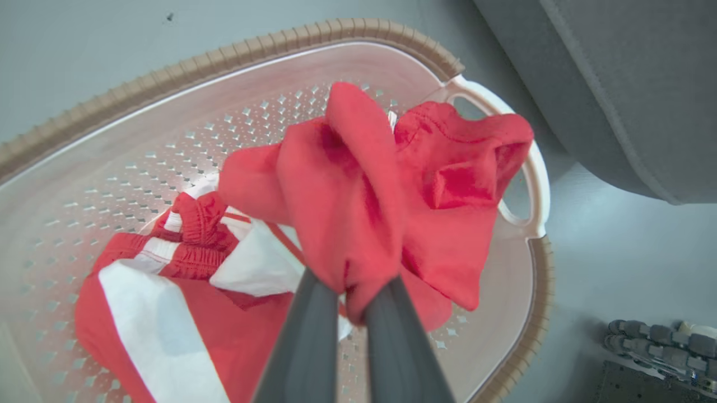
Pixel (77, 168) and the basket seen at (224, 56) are 4.1 inches apart.
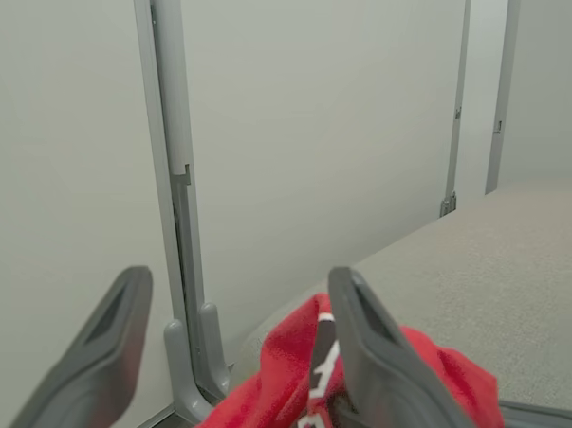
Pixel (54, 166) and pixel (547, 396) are 23.4 inches apart.
